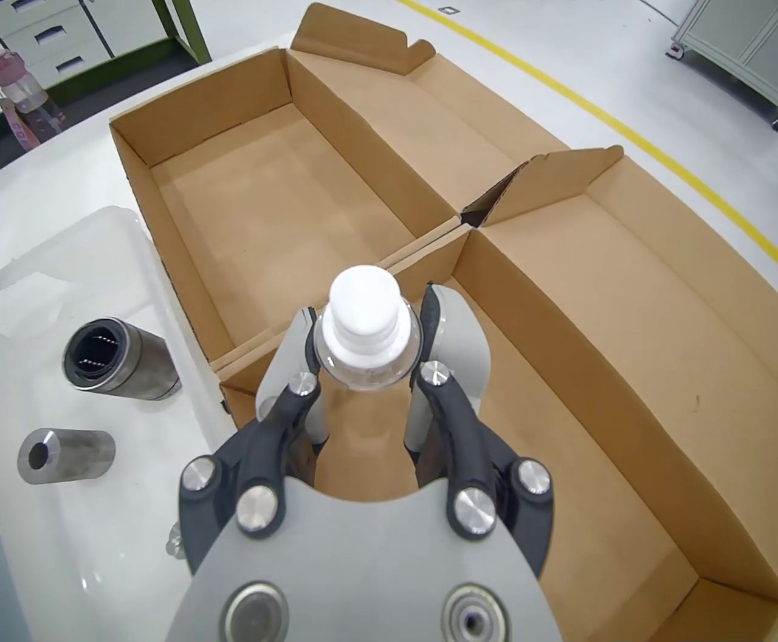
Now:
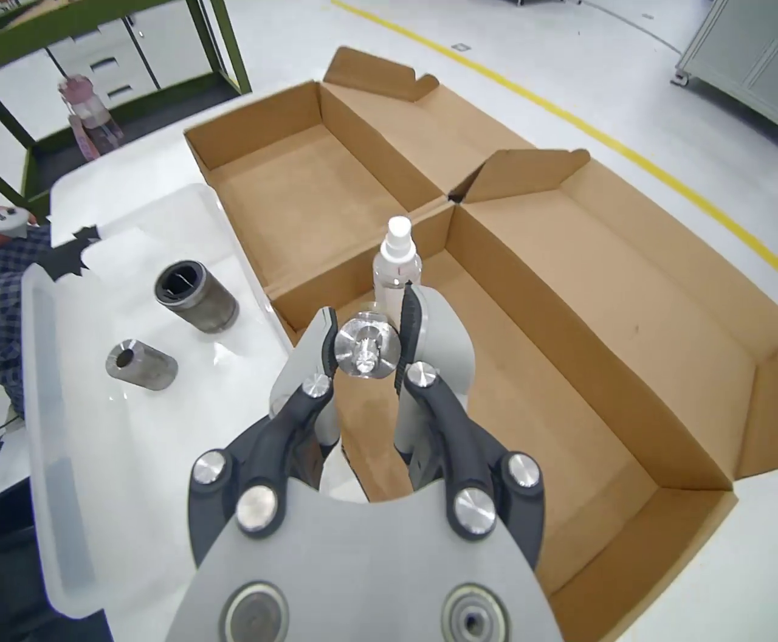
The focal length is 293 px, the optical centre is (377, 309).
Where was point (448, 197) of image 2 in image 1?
[462, 217]
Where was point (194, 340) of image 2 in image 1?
[133, 409]
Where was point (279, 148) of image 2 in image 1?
[238, 137]
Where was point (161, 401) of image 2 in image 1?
[97, 492]
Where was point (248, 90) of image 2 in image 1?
[206, 59]
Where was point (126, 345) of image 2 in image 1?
[39, 437]
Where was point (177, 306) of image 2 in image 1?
[94, 389]
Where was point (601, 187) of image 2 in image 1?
[636, 192]
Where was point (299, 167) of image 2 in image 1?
[263, 163]
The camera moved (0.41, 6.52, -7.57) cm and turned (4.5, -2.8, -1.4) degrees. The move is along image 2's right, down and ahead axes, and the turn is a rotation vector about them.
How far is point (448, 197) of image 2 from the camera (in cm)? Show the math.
In image 1: (462, 217)
Lens distortion: small
Corrected for the turn = (462, 217) rotated by (-4.5, 2.8, 1.4) degrees = (478, 243)
Shift in y = 243 − 197 = 46 px
Pixels from centre = 243 − 309 = -66 px
Depth = (focal length × move down − pixels from centre × move ahead) / shift = (293 × 6.52 − (-66) × (-7.57)) / 46 = (1910.36 − 499.62) / 46 = 1410.74 / 46 = 30.7 cm
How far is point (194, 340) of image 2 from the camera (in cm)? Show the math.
In image 1: (133, 409)
Lens distortion: small
Corrected for the turn = (133, 409) rotated by (-4.5, 2.8, 1.4) degrees = (147, 425)
Shift in y = 425 − 340 = 85 px
Pixels from centre = 425 − 309 = 116 px
Depth = (focal length × move down − pixels from centre × move ahead) / shift = (293 × 6.52 − 116 × (-7.57)) / 85 = (1910.36 − (-878.12)) / 85 = 2788.48 / 85 = 32.8 cm
